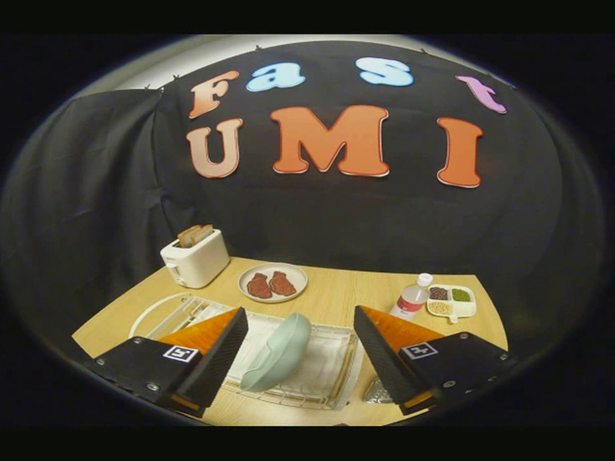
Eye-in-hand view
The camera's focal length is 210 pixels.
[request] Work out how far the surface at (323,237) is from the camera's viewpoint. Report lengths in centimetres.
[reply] 67.7 centimetres.
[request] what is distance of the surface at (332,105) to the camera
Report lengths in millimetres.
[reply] 484 millimetres.
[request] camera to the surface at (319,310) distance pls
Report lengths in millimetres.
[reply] 486 millimetres.
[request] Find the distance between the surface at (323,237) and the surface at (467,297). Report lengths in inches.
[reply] 20.0 inches.
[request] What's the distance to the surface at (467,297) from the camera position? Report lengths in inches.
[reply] 17.2 inches.
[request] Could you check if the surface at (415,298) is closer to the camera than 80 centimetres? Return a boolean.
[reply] True
